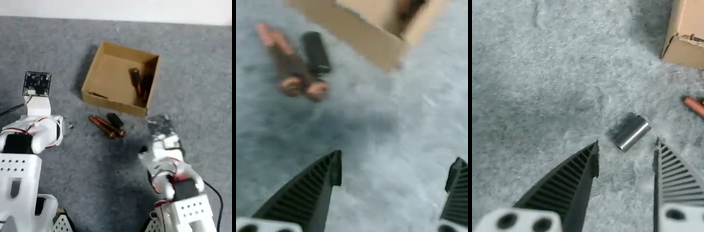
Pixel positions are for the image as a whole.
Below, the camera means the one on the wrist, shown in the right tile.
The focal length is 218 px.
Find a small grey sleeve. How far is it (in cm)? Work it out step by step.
Location: (631, 132)
Opposite edges: (619, 147), (645, 120)
Span in pixels = sqrt((645 - 619)^2 + (147 - 120)^2) = 37 px
Physical span ≈ 3.4 cm
Depth = focal length * physical span / span in pixels = 218 * 3.4 / 37 = 20.0 cm
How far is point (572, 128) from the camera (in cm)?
20.5
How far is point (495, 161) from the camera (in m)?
0.205
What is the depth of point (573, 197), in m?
0.090
